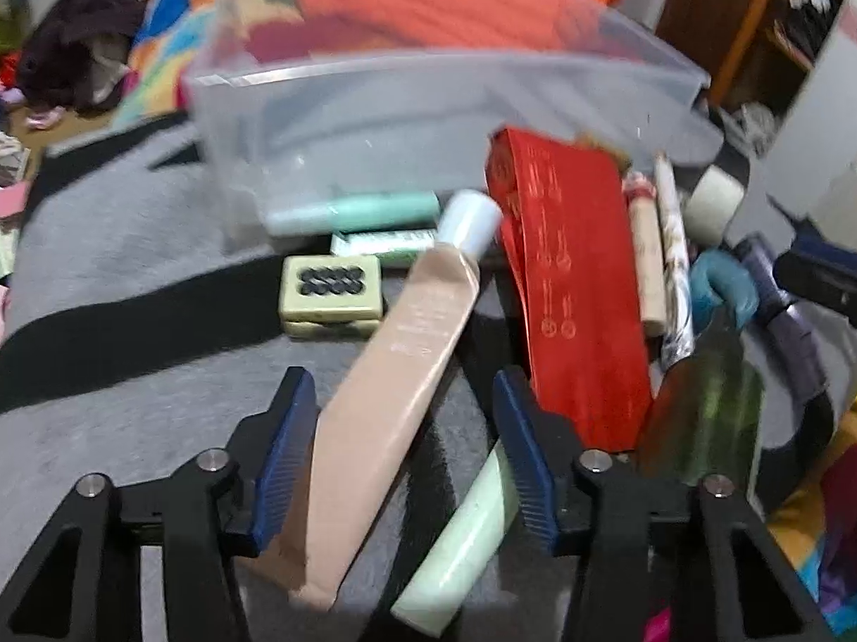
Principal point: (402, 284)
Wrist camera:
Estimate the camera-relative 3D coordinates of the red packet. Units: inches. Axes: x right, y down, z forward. (2.2, -0.1, 5.7)
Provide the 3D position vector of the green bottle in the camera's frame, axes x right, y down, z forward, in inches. (3.4, 1.6, 3.8)
